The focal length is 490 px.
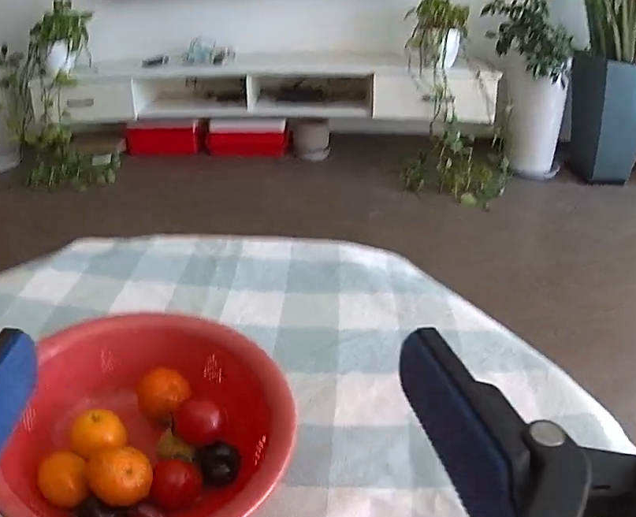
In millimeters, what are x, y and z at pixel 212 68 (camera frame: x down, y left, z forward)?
(-761, 409, 1803)

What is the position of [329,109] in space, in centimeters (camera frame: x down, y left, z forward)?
(-60.3, -6.0, 191.0)

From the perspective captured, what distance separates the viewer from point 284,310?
17.42 inches

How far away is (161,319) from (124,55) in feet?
6.938

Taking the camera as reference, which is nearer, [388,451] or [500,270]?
[388,451]

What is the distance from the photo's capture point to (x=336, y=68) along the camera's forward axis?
1.801 m

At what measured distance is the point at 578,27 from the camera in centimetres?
189.0

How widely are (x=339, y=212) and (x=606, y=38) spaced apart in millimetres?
1378

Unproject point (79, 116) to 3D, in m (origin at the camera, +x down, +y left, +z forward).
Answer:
(-0.608, 1.017, 1.836)

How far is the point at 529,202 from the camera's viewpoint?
1770mm

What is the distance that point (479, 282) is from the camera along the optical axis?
4.421 ft

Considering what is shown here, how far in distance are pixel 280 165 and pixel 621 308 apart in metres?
1.431

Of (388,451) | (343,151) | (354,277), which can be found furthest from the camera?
(343,151)

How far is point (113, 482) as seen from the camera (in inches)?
9.14

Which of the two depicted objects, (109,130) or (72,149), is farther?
(109,130)

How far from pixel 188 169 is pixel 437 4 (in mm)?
1249

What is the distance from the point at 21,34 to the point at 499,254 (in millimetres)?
2386

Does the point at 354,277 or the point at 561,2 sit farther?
the point at 561,2

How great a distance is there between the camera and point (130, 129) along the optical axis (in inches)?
79.88

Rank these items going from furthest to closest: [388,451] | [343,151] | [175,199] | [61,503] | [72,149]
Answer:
[343,151]
[72,149]
[175,199]
[388,451]
[61,503]

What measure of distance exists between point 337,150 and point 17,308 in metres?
1.873

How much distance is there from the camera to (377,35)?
6.519 feet

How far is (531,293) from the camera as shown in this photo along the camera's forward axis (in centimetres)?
130.2
